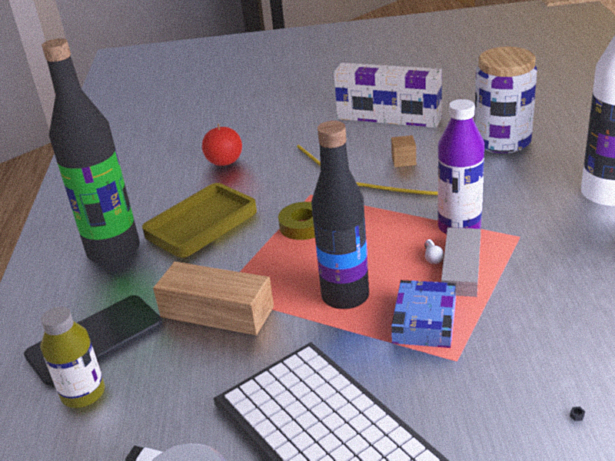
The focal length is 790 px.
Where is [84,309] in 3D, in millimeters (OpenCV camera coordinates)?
(-283, 100, 1000)

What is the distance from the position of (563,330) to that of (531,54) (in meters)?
0.470

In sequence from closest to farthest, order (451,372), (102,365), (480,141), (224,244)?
(451,372)
(102,365)
(480,141)
(224,244)

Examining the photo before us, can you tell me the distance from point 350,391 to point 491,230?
355 millimetres

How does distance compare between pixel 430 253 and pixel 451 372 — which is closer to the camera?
pixel 451 372

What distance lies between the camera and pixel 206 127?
139.2cm

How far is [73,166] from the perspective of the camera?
992mm

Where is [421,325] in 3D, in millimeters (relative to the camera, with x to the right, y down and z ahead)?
(127, 105, 875)

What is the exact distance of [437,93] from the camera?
1.277 m

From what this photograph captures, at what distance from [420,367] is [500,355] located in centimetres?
9.0

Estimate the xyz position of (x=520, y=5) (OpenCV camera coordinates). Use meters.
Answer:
(0.470, -0.497, 1.742)

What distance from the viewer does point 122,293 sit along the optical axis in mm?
1019

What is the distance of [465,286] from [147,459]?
0.416 meters

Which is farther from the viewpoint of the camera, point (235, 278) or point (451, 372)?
point (235, 278)

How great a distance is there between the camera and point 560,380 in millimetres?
827

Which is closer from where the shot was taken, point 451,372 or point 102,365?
point 451,372

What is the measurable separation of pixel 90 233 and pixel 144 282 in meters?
0.100

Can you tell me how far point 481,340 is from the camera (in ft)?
2.911

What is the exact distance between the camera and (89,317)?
0.972 metres

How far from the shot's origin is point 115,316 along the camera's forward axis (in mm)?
969

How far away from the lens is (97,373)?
2.820ft

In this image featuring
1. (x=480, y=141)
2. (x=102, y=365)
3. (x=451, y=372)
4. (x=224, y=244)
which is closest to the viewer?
(x=451, y=372)

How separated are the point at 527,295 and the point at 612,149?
0.247 meters
